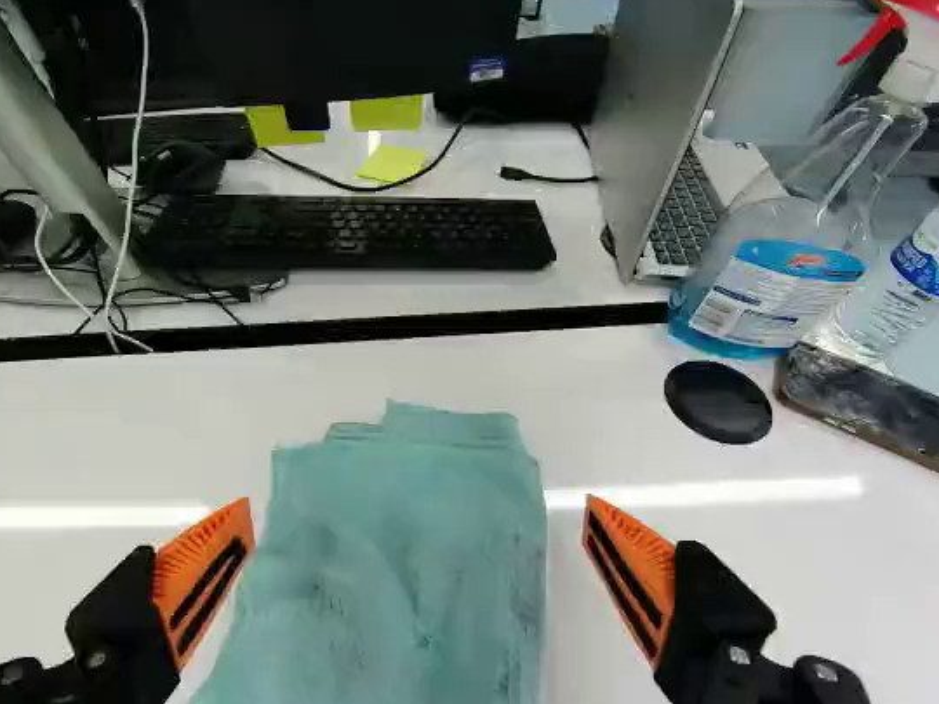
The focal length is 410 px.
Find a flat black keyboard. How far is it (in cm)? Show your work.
Location: (362, 239)
Endpoints: (148, 232), (548, 232)
Size in the image = 548 − 148 = 400 px
Physical size ≈ 43.3 cm
Distance from the camera = focal length × physical size ÷ size in the image = 410 × 43.3 ÷ 400 = 44.4 cm
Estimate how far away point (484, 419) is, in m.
0.35
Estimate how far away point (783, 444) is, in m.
0.35
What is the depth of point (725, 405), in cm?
36.5
